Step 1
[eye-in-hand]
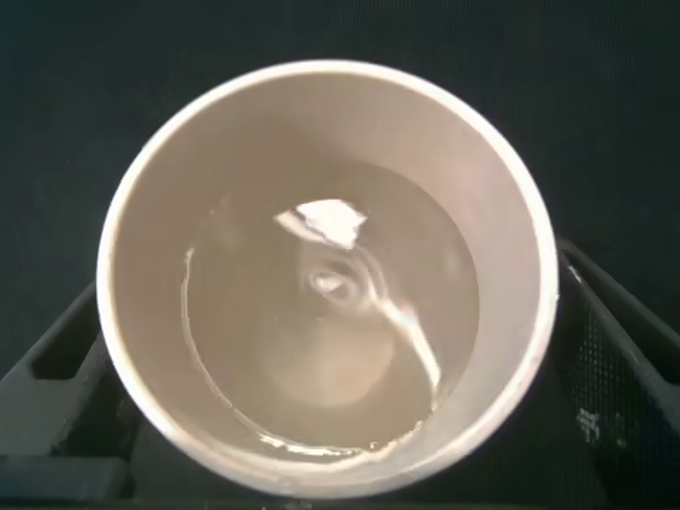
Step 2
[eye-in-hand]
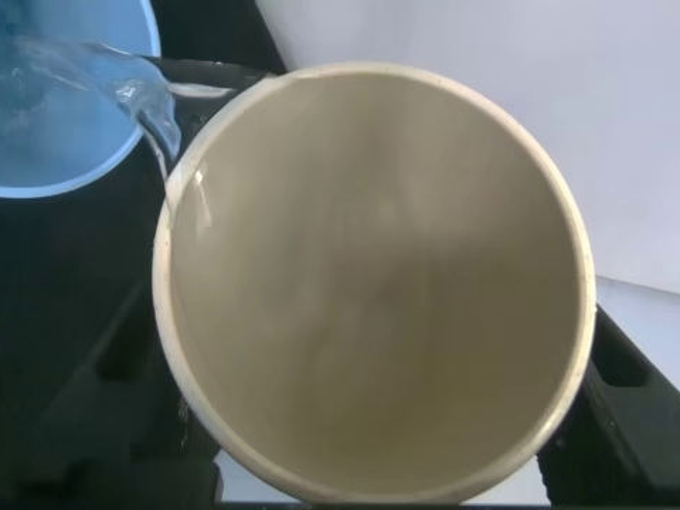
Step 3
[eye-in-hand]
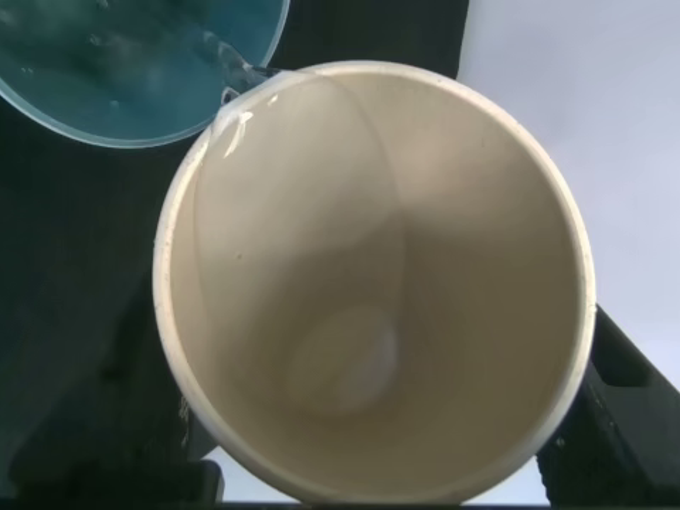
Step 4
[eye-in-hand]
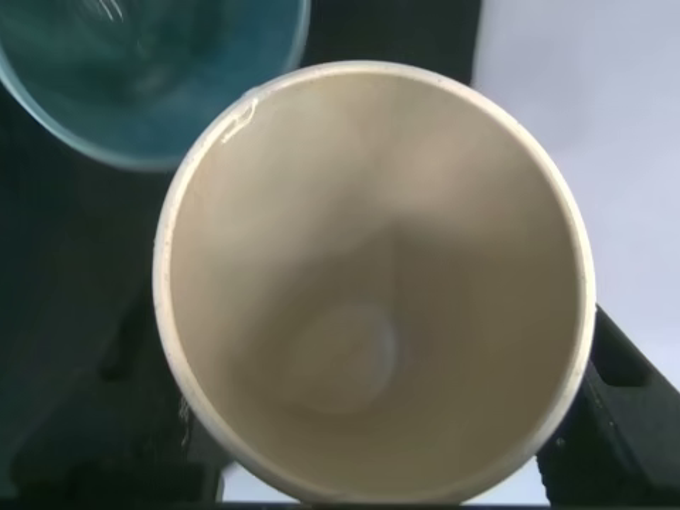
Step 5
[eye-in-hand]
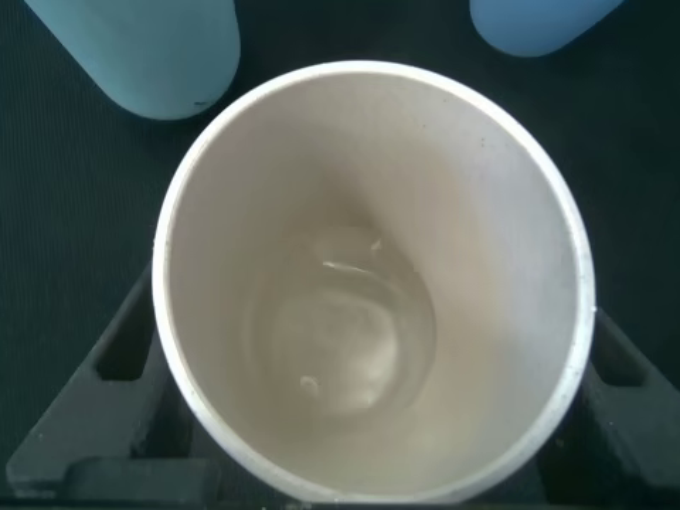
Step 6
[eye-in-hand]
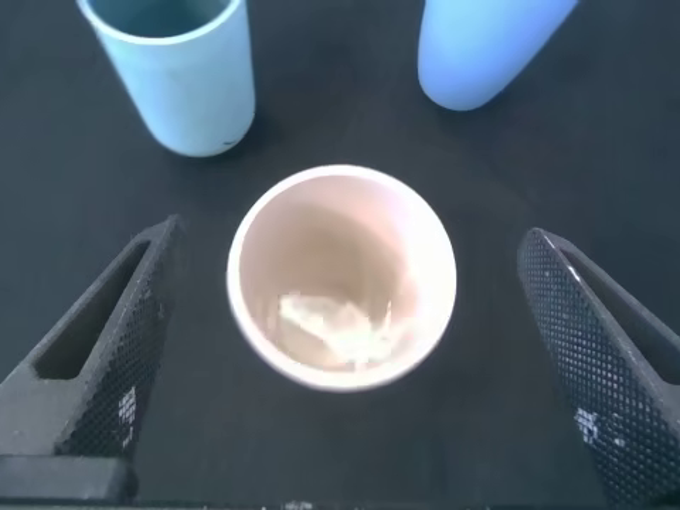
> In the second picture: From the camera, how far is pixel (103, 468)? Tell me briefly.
Close to 6.2 centimeters.
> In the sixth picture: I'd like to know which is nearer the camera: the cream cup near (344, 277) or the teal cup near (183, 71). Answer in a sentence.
The teal cup is nearer.
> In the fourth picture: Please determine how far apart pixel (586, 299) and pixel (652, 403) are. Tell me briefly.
Around 1.9 centimeters.
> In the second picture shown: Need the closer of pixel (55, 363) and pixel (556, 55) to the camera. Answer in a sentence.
I'd say pixel (55, 363).
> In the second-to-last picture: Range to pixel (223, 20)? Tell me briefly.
Looks like 17.6 centimeters.
